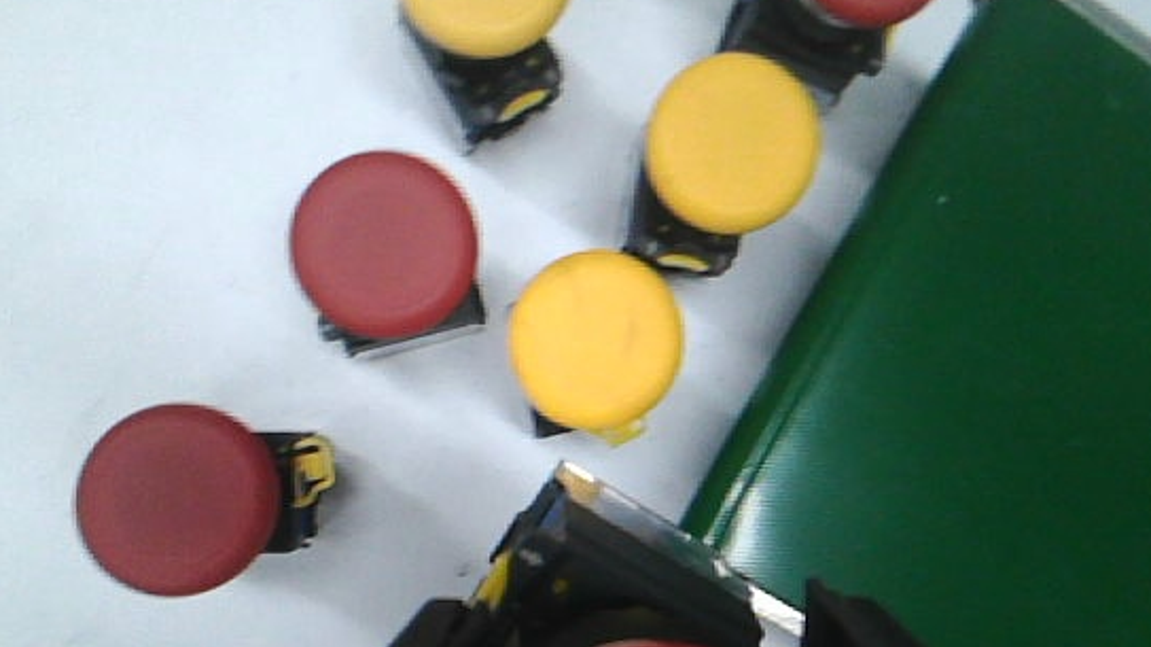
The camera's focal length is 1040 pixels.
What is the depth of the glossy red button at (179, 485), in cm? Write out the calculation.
Real size ≈ 3.8 cm
Endpoints: (179, 406), (179, 595)
Apparent size = 595 - 406 = 189 px
Distance from the camera = focal length × real size / apparent size = 1040 × 3.8 / 189 = 20.9 cm
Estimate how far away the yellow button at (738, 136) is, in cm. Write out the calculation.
Real size ≈ 3.9 cm
Endpoints: (669, 207), (796, 79)
Apparent size = √((796 - 669)² + (207 - 79)²) = 180 px
Distance from the camera = focal length × real size / apparent size = 1040 × 3.9 / 180 = 22.5 cm
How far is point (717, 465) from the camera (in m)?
0.237
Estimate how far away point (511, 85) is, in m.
0.254
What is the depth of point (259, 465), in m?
0.212
